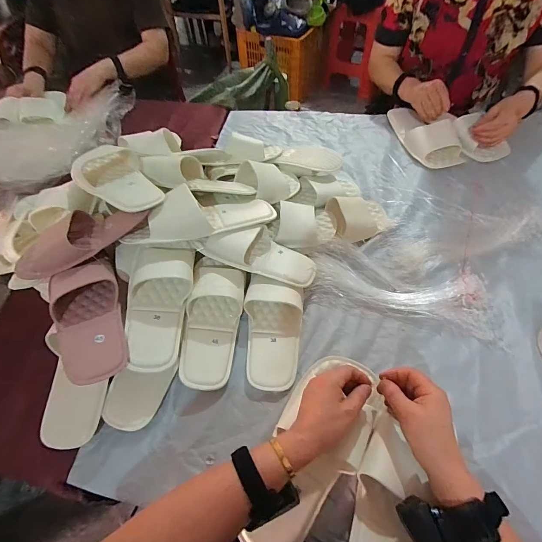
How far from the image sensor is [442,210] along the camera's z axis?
0.684 metres

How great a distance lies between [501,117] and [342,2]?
6.106ft

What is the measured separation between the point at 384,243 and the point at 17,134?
0.834 metres

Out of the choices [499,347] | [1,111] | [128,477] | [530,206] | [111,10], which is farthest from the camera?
[111,10]

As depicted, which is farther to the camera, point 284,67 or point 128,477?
point 284,67

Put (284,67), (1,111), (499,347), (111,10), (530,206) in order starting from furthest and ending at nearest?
1. (284,67)
2. (111,10)
3. (1,111)
4. (530,206)
5. (499,347)

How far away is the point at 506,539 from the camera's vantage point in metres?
0.301

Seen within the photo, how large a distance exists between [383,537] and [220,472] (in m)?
0.212

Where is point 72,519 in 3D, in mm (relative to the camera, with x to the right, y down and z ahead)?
(-616, 773, 980)

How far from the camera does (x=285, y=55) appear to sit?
1.896 meters

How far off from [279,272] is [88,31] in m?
1.111

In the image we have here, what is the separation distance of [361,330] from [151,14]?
1292mm

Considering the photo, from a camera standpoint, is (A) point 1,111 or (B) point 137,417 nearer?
(B) point 137,417

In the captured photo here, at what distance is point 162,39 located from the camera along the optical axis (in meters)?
1.082

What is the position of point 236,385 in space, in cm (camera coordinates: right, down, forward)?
(-5.3, 17.9, 49.2)

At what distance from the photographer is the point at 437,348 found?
51.3 cm

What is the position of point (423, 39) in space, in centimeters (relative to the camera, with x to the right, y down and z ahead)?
(40.5, -61.4, 83.6)

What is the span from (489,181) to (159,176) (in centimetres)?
72.8

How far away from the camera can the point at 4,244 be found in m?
0.572

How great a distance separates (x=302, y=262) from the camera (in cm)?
57.9

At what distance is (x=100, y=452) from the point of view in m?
0.458

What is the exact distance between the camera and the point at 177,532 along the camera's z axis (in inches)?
11.82

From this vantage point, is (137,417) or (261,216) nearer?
(137,417)
